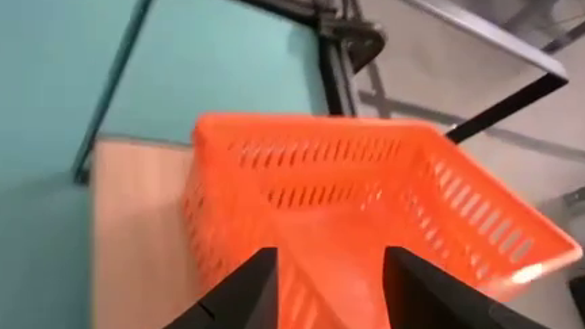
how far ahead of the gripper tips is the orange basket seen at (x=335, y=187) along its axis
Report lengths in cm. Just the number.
13.2
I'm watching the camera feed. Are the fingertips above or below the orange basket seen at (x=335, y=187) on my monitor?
below
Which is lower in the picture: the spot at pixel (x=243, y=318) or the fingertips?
the spot at pixel (x=243, y=318)
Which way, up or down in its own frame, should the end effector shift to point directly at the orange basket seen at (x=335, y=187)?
down
